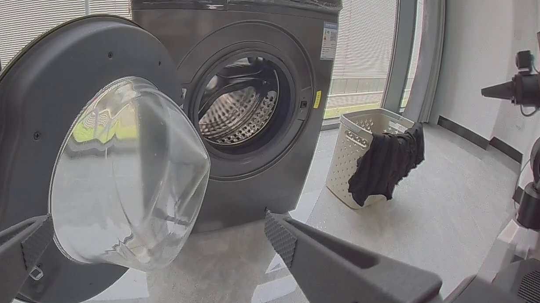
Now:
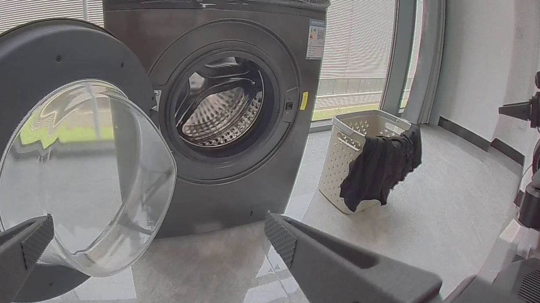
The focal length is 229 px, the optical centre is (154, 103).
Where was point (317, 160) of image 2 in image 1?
[323, 158]
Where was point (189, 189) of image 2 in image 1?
[209, 185]
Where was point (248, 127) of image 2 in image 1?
[262, 125]
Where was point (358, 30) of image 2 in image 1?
[360, 31]
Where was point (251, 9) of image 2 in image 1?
[271, 11]
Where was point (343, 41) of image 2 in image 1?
[347, 42]
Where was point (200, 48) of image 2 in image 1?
[224, 48]
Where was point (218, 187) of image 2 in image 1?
[235, 183]
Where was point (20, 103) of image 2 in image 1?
[75, 99]
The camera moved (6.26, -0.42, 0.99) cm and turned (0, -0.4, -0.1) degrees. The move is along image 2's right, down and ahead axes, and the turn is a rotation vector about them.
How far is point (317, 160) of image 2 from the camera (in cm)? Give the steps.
Match in image 1: (323, 158)
Lens distortion: too large to triangulate
Depth by eye ≈ 106.3 cm
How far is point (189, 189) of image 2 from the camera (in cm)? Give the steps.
Match in image 1: (209, 185)
Lens distortion: small
Without the rotation = (209, 185) rotated by (0, 0.4, 0.1) degrees = (211, 185)
Shift in x = 211 − 189 = 22 px
Pixels from centre = 211 − 154 = 57 px
Depth = (focal length × move right − pixels from centre × move ahead) / shift = (229 × 6.26 − 57 × 0.99) / 22 = (1433.54 − 56.43) / 22 = 1377.11 / 22 = 62.6 cm
